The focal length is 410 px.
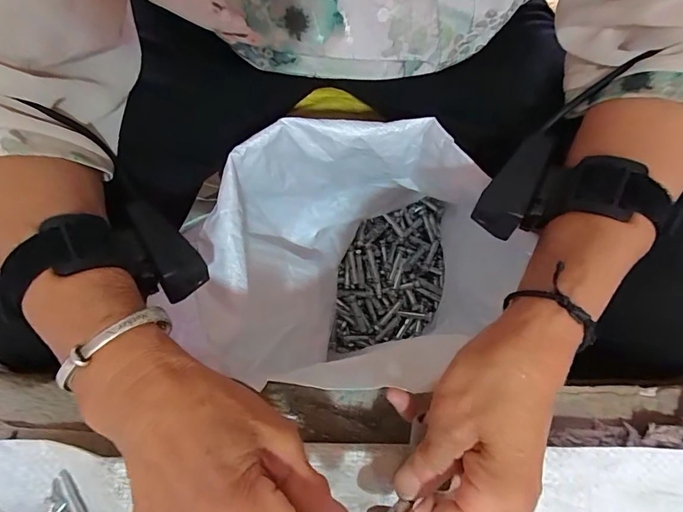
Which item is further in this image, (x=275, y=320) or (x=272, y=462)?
(x=275, y=320)

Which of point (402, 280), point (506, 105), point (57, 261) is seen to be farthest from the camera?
point (402, 280)

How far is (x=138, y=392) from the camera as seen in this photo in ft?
0.62

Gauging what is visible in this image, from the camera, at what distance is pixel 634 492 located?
0.26 m

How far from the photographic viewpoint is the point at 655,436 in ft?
0.88

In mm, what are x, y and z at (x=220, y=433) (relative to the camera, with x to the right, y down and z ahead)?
(-52, 77, 177)

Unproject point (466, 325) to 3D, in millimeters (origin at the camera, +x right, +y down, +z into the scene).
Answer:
(128, 71, 418)

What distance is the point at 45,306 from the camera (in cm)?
20.6

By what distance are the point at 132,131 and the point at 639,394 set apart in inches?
16.53

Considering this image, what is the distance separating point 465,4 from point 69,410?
14.91 inches

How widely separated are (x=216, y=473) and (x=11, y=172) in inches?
7.97

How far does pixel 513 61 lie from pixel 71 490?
43.8 cm

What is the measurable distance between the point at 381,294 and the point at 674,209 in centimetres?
38.8

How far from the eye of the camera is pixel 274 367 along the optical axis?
350 millimetres

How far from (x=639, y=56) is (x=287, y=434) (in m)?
0.30

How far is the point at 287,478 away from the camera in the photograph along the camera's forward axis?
0.18 meters

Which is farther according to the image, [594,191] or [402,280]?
[402,280]

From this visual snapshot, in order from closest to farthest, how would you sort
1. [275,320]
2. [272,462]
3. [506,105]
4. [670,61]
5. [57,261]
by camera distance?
[272,462], [57,261], [670,61], [506,105], [275,320]

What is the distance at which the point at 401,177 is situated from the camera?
1.365 ft

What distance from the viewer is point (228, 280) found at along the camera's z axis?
302 millimetres

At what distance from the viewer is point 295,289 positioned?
400mm

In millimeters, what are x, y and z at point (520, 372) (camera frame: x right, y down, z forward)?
(84, 55, 191)

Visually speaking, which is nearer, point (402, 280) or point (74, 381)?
point (74, 381)
